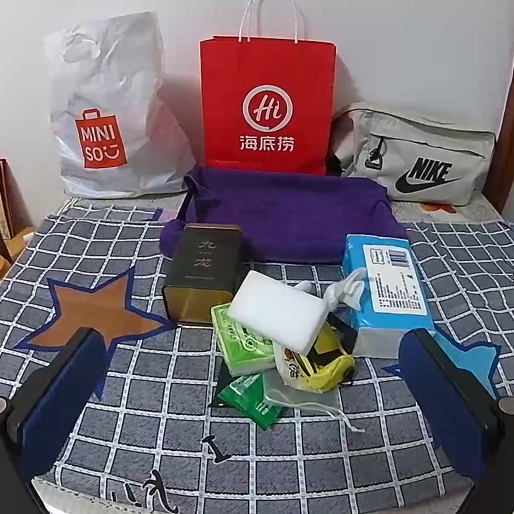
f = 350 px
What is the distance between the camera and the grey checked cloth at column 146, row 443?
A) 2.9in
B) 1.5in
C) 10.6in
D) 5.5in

C

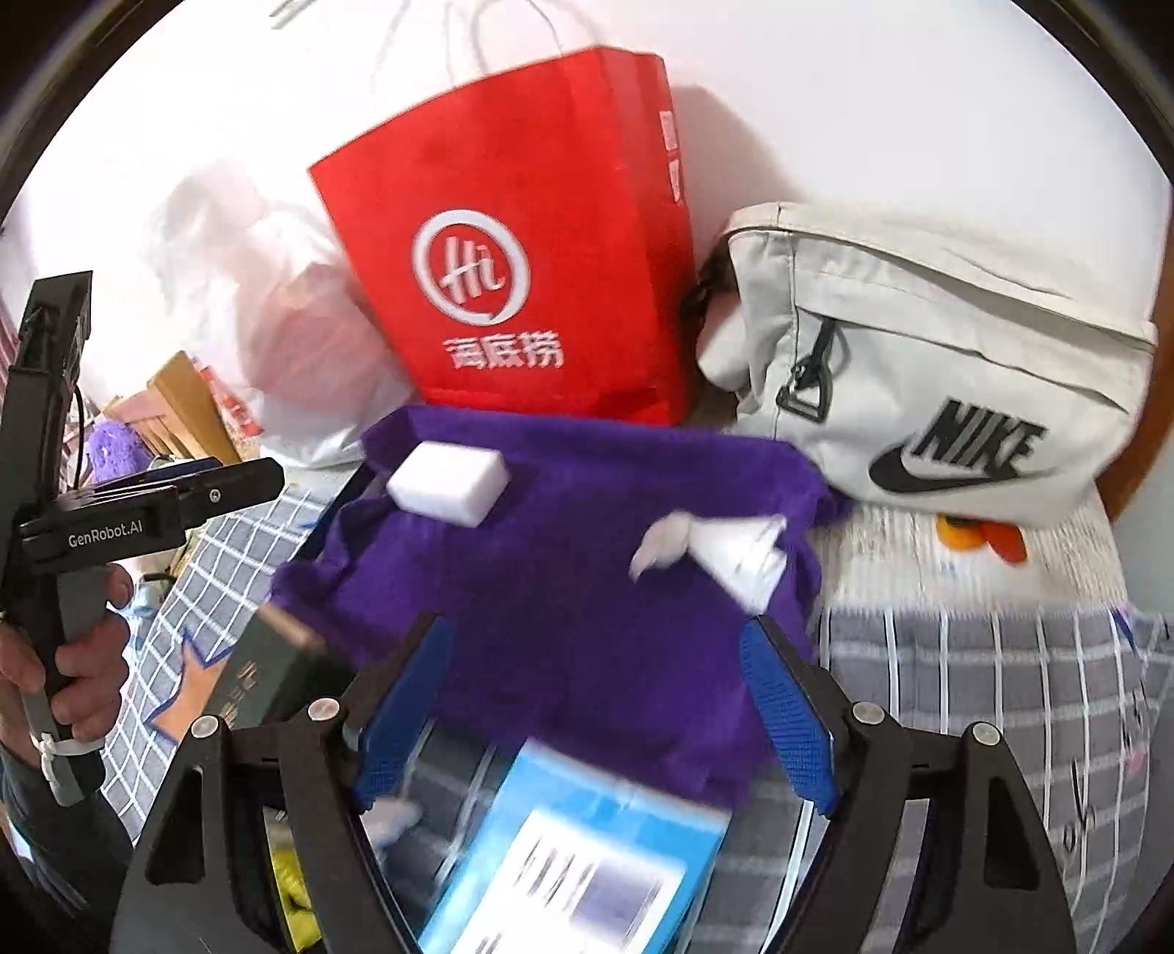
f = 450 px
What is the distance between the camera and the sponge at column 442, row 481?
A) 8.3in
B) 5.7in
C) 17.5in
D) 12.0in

D

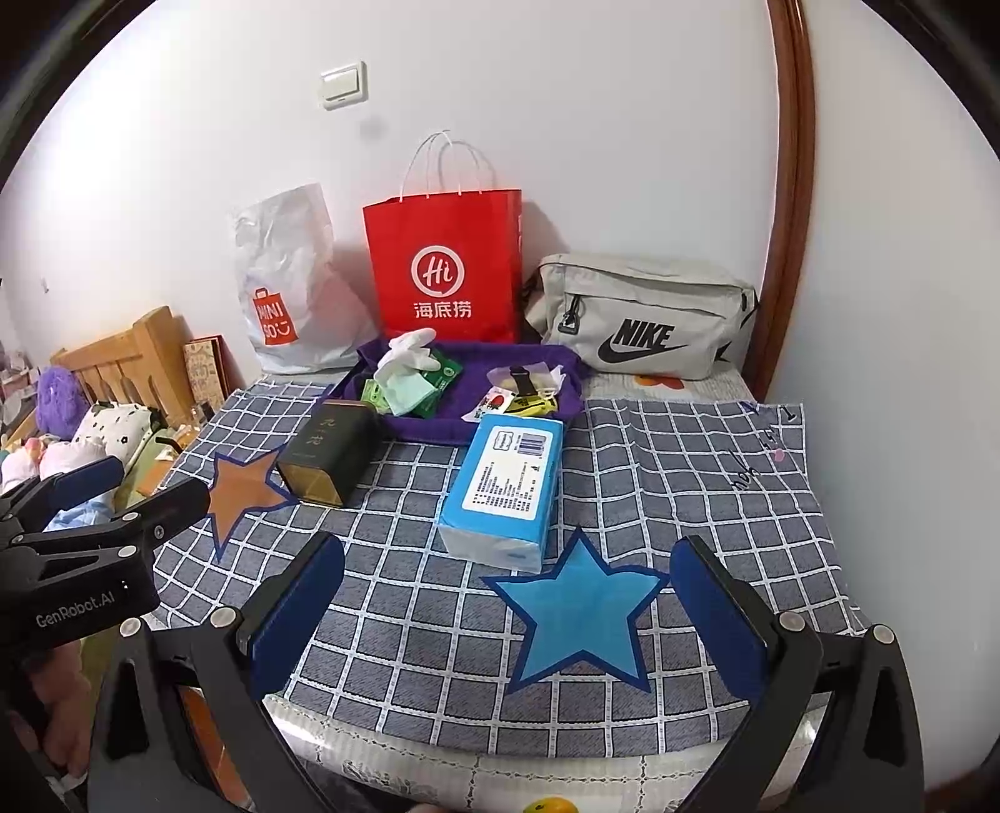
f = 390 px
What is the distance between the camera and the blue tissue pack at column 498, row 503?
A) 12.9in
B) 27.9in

A

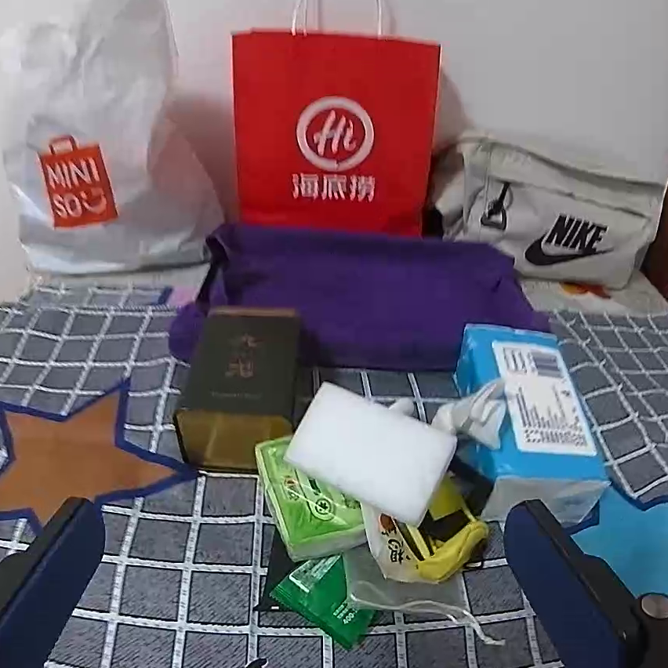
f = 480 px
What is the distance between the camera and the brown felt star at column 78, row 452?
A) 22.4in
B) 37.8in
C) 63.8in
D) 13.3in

D

